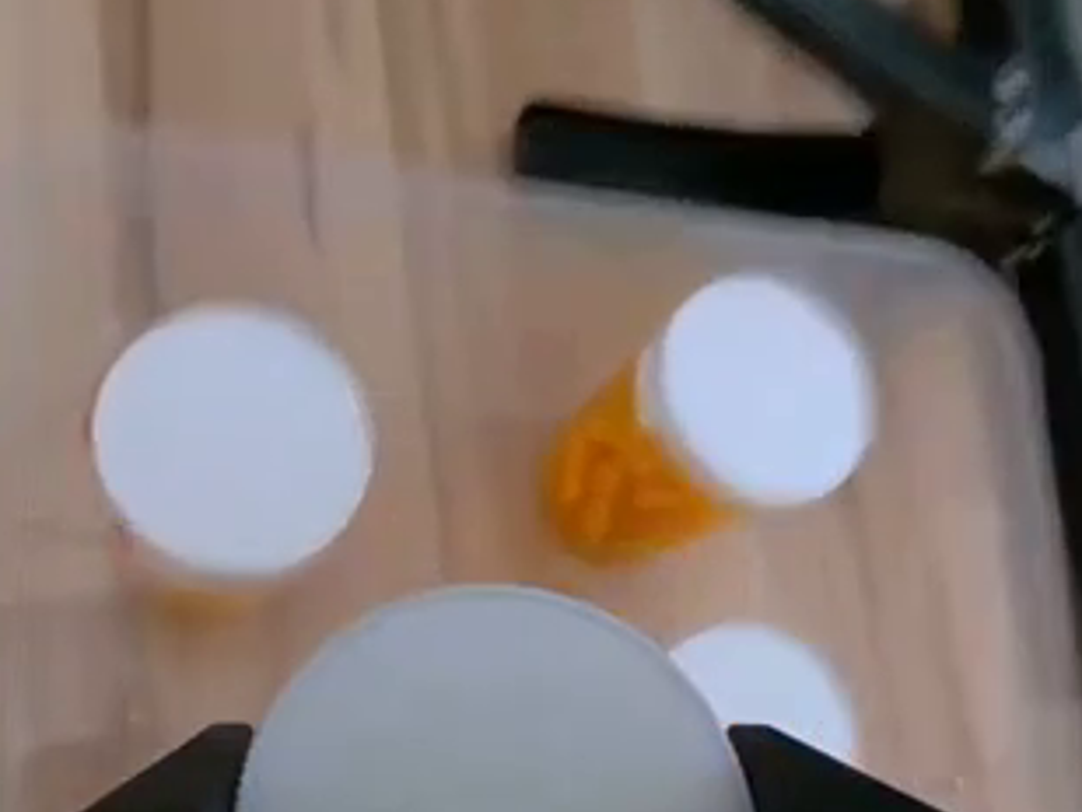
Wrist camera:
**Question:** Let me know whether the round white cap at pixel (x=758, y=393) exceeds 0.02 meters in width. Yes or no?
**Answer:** Yes

